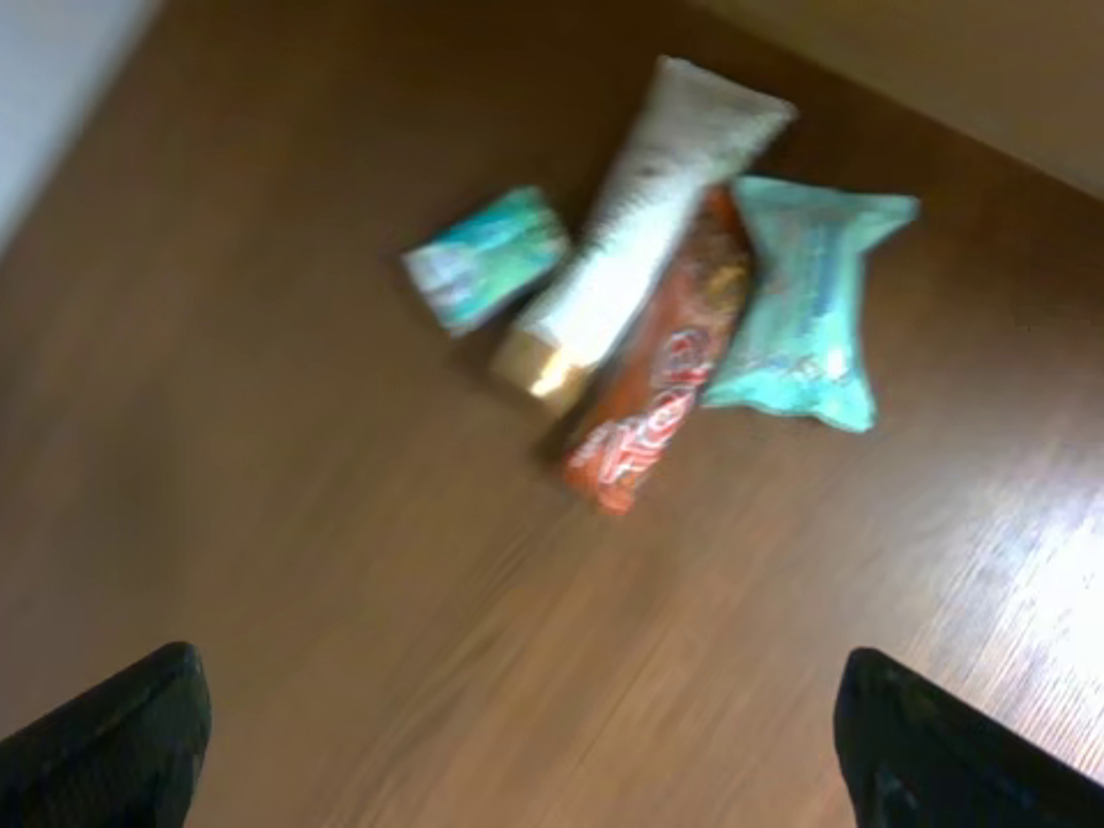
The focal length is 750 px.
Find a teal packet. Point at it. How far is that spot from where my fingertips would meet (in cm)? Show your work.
Where the fingertips would meet: pixel (516, 685), depth ≈ 9.5 cm
Teal packet: pixel (792, 376), depth ≈ 38.3 cm
Forward = object depth - fingertip depth = 38.3 - 9.5 = 28.8 cm
Right of the fingertips ≈ 14.1 cm
Down from the fingertips ≈ -5.3 cm
Straight-line distance = sqrt(forward^2 + right^2 + down^2) = sqrt(28.8^2 + 14.1^2 + (-5.3)^2) = 32.5 cm
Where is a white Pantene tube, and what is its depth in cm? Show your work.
Location: (711, 123)
Opposite edges: (504, 378), (730, 82)
Size in the image = sqrt((730 - 504)^2 + (378 - 82)^2) = 372 px
Actual size ≈ 21.1 cm
Distance = focal length * actual size / size in the image = 750 * 21.1 / 372 = 42.5 cm
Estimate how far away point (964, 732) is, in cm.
7.0
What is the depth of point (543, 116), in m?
0.460
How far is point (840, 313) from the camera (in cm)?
37.8
